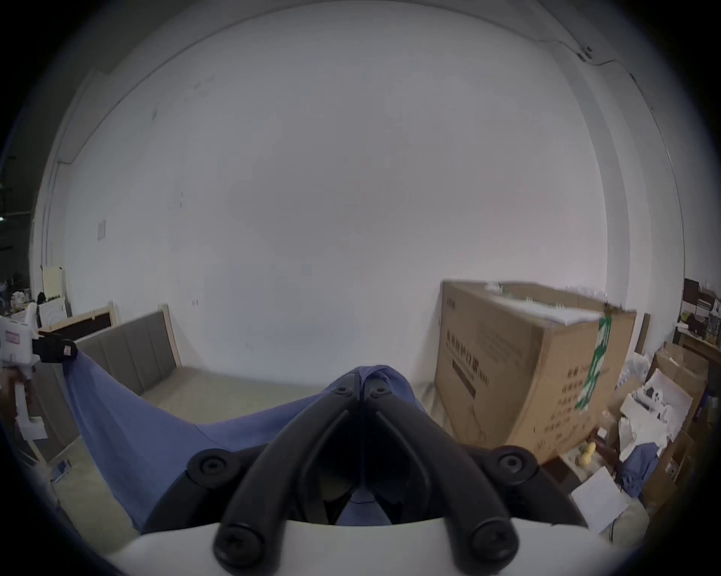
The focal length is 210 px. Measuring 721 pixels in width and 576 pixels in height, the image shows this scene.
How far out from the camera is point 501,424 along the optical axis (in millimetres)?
370

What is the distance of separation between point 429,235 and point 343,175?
17.59 inches

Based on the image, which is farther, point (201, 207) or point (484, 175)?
point (201, 207)

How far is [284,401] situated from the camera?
809mm

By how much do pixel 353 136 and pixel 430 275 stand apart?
710 millimetres

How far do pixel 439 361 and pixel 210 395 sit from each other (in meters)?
1.091

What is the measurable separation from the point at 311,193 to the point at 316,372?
825 mm

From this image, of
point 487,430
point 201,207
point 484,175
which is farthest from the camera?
point 201,207

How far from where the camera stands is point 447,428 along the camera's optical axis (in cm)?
63.8

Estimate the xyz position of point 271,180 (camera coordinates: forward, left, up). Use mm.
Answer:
(833, 400, 487)

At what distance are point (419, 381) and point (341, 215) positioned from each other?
2.818 ft

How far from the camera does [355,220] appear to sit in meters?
0.859

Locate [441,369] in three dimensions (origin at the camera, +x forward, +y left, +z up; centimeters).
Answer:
(86.6, -36.4, -36.0)

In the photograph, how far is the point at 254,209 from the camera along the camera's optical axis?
85.6cm

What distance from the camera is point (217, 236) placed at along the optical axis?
879 mm

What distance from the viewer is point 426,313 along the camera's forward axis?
0.918 meters

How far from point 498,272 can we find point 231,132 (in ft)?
4.975

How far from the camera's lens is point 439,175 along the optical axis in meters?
0.811

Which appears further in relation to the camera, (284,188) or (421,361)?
(421,361)

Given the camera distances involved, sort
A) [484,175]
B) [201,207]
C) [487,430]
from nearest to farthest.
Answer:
[487,430]
[484,175]
[201,207]

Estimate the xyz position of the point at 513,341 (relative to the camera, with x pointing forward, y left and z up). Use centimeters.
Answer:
(38.7, -33.9, -11.6)

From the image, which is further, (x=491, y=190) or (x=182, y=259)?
(x=182, y=259)

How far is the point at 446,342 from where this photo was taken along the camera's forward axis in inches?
32.55
